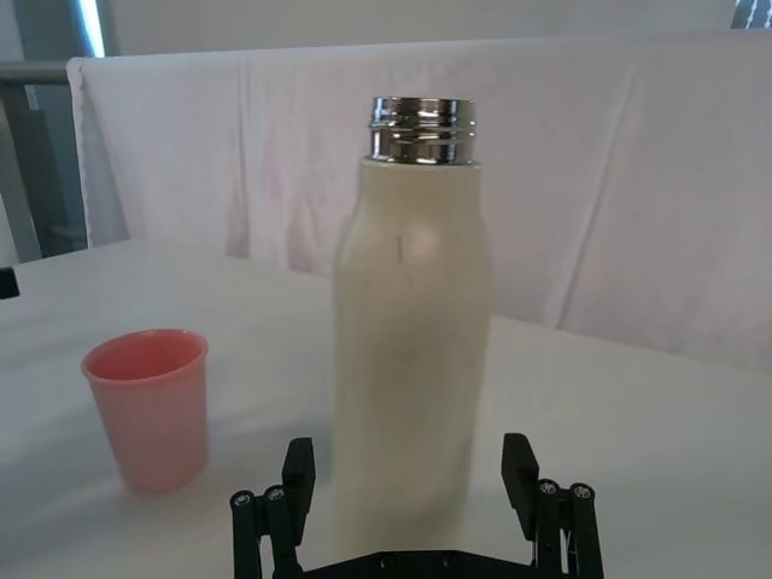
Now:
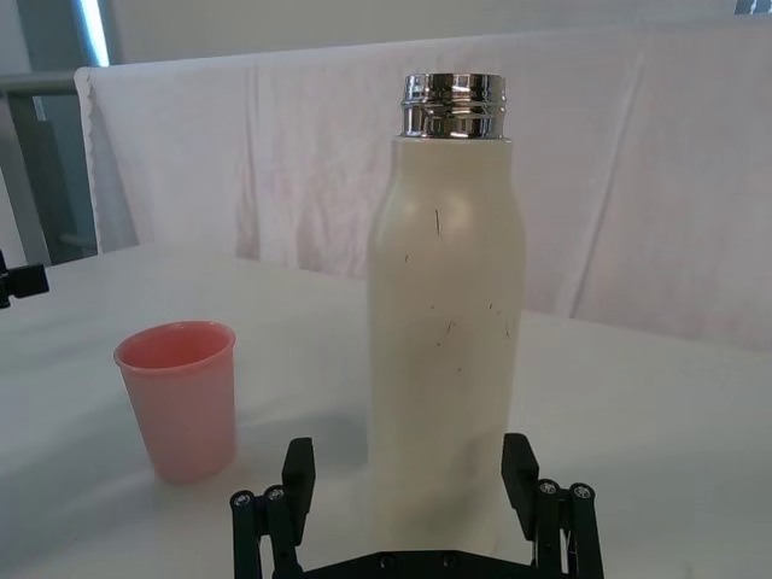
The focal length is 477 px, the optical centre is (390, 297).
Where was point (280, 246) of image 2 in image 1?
[270, 245]
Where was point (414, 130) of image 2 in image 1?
[381, 154]
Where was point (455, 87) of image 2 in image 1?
[422, 112]
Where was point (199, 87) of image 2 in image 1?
[192, 82]
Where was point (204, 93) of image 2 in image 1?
[196, 89]
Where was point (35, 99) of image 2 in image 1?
[27, 88]
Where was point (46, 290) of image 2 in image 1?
[16, 294]
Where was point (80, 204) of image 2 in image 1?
[71, 195]
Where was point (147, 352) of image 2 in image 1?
[119, 360]
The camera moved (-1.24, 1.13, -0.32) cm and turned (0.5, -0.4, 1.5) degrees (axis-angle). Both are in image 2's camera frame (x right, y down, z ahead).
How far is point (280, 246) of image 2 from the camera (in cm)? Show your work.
In image 1: (270, 245)
Lens distortion: small
With the camera's turn undone = (270, 245) rotated by (-0.5, 0.4, -1.5) degrees = (272, 252)
Disparity in x = 272 − 280 = -8 px, too small to triangulate
Estimated depth ≈ 77.9 cm
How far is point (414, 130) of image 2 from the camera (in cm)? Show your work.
In image 1: (381, 154)
Lens distortion: small
With the camera's turn undone = (381, 154) rotated by (-0.5, 0.4, -1.5) degrees = (381, 159)
Disparity in x = 381 − 414 = -33 px
Pixels from centre = 381 − 390 = -9 px
Depth = (focal length × move right − pixels from centre × move ahead) / disparity = (477 × (-1.24) − (-9) × (-0.32)) / (-33) = (-591.48 − 2.88) / (-33) = -594.36 / (-33) = 18.0 cm
